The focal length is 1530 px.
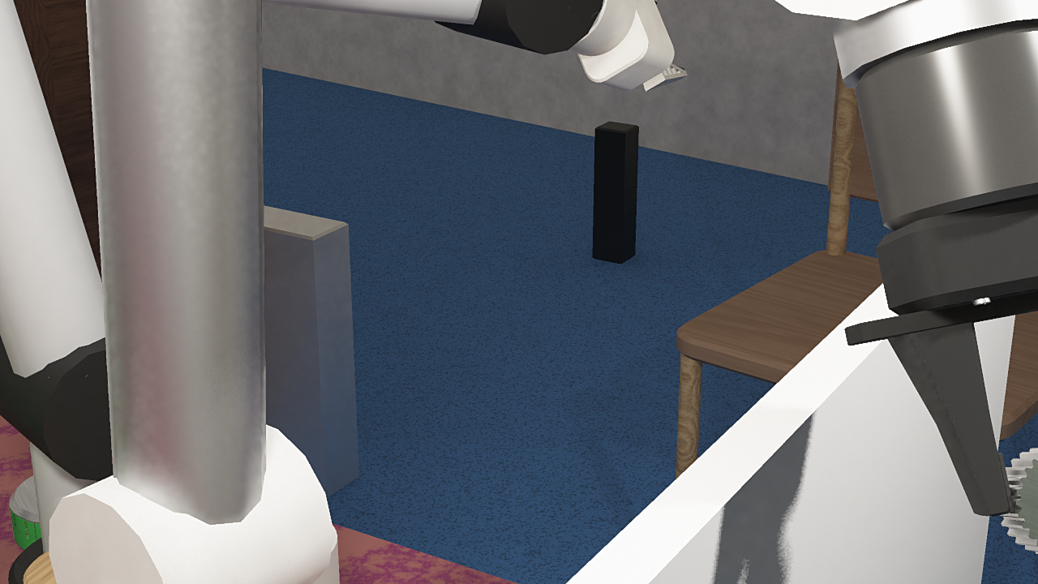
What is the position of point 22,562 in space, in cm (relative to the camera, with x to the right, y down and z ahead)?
(-32.6, 17.7, 100.4)

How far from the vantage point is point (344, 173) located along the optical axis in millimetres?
4137

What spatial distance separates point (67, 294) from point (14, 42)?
151 millimetres

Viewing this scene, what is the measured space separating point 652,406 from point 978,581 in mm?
1917

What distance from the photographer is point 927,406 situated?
47.0cm

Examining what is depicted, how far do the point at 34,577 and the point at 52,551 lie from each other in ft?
0.344

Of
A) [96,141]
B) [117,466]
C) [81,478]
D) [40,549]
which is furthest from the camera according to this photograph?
[40,549]

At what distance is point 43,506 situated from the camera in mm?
967

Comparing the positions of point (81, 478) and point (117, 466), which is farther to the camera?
point (81, 478)

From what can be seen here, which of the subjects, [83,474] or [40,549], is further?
[40,549]

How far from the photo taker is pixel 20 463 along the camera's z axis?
1.208m

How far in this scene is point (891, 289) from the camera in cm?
47.6

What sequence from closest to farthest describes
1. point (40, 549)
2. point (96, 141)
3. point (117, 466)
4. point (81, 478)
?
point (96, 141), point (117, 466), point (81, 478), point (40, 549)

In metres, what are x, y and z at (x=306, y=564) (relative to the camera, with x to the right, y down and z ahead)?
(-0.108, 0.138, 0.778)

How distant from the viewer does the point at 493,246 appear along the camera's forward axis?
359.6 cm

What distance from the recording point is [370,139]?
4.461 meters

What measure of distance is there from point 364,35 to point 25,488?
3985 millimetres

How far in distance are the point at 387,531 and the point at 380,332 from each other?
80.0cm

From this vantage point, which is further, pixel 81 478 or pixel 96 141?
pixel 81 478

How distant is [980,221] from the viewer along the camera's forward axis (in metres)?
0.449

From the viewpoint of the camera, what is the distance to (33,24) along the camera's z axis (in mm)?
2105

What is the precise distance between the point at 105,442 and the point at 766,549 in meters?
0.529

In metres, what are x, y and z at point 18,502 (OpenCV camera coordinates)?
(-0.353, 0.148, 1.078)
